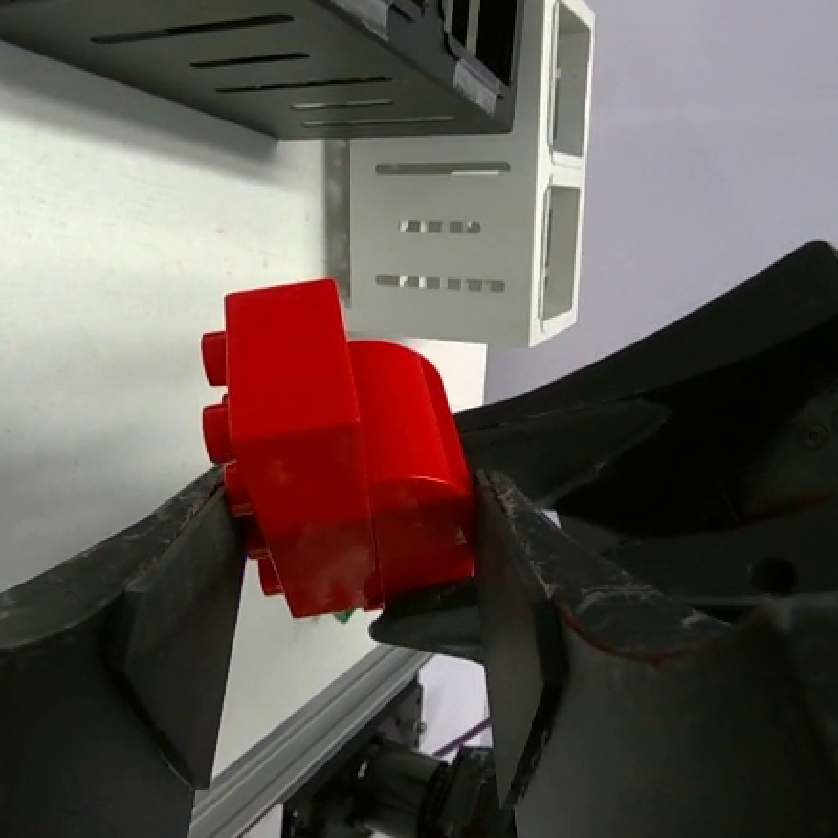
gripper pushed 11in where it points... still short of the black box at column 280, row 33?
Nope
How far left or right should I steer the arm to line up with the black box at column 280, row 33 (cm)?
left 3
